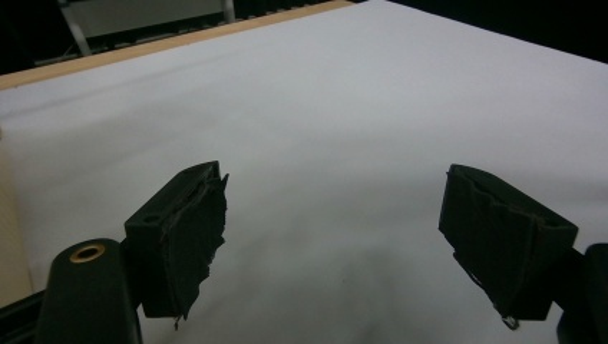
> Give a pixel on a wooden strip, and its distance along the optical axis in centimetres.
<165, 43>, 43 cm
